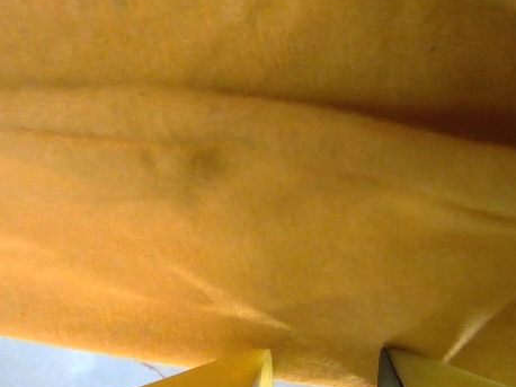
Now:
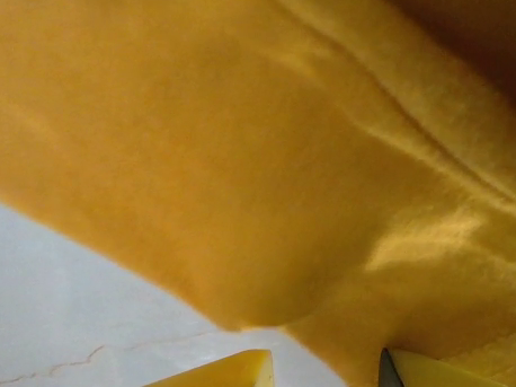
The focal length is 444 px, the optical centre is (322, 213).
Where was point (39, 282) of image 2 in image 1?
out of view
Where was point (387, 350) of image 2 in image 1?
on the gripper
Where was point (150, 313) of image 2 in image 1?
out of view
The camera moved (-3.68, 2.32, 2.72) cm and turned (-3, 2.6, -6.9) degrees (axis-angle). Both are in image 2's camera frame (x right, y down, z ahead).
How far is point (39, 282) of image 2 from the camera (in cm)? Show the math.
Match in image 1: out of view, so can't triangulate
Depth ~ 12.3 cm
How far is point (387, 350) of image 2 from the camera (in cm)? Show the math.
Match in image 1: it moves with the camera, so can't triangulate
Depth ~ 9.0 cm
